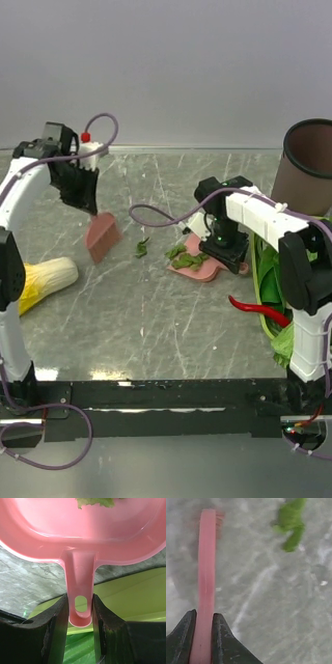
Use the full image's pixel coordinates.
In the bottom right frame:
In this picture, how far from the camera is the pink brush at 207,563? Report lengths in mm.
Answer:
about 164 millimetres
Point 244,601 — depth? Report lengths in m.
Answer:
about 0.305 metres
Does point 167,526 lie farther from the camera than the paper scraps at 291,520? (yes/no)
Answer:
no
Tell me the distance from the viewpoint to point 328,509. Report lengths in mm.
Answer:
about 302 millimetres
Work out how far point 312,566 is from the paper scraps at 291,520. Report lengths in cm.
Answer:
about 6.1 centimetres
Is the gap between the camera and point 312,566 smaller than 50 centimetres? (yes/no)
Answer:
yes
